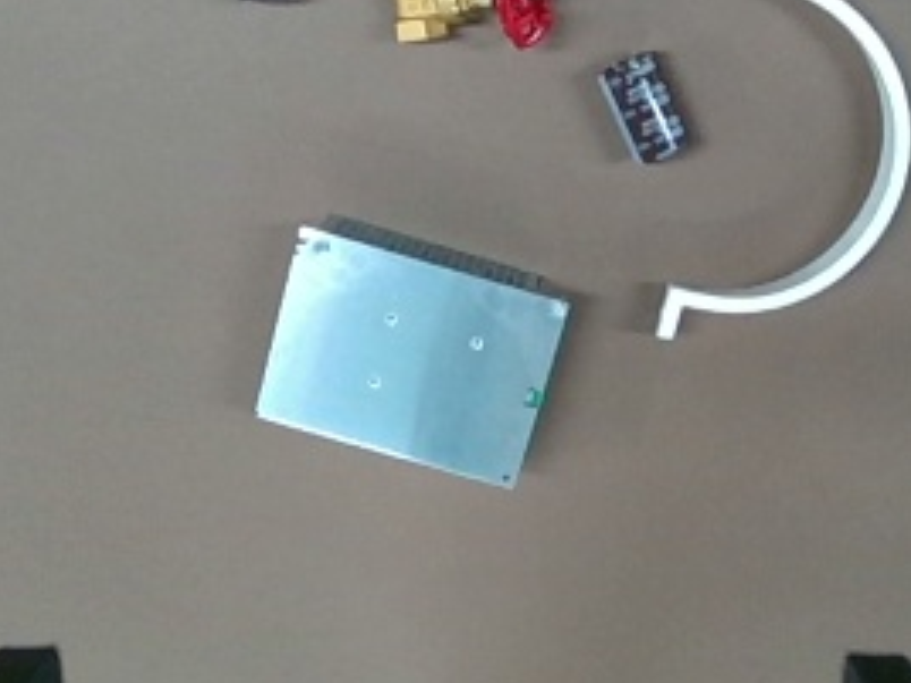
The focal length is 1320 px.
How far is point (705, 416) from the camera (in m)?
0.662
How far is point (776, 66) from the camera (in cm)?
62.2
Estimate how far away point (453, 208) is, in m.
0.645
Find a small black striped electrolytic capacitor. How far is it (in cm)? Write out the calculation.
Pixel: (644, 110)
Edges: (626, 55), (664, 160)
Apparent size = √((664 - 626)² + (160 - 55)²) = 112 px
True size ≈ 5.2 cm
Depth = focal length · true size / apparent size = 1320 · 5.2 / 112 = 61.3 cm
